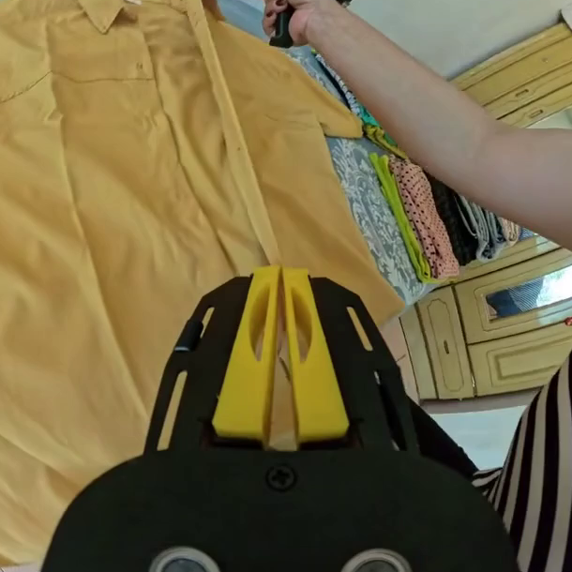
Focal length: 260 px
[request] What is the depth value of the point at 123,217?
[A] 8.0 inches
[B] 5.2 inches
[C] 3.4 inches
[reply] A
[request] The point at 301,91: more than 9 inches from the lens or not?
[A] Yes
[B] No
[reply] A
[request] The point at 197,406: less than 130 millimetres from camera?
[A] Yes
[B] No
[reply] A
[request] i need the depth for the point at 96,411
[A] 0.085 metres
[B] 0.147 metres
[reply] B
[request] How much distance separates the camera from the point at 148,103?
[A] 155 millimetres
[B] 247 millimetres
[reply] B
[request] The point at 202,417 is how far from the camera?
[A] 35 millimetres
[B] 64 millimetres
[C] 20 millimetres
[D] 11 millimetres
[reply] B
